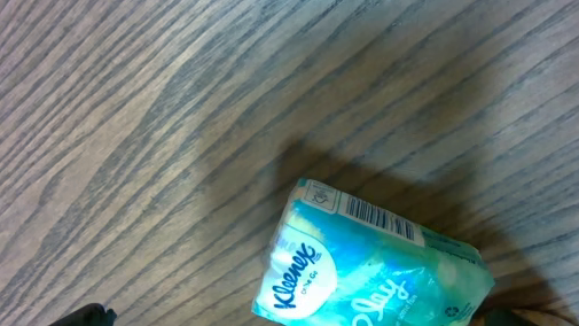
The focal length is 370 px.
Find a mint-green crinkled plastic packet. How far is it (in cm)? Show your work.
Pixel: (374, 284)
Edges: (271, 241), (467, 323)
Apparent span = √((467 − 271)² + (323 − 241)²) = 212 px
True span ≈ 7.4 cm
Depth = focal length × true span ÷ apparent span = 370 × 7.4 ÷ 212 = 12.9 cm
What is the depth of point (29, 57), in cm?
14.5
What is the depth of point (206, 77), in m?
0.137
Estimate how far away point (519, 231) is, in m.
0.141
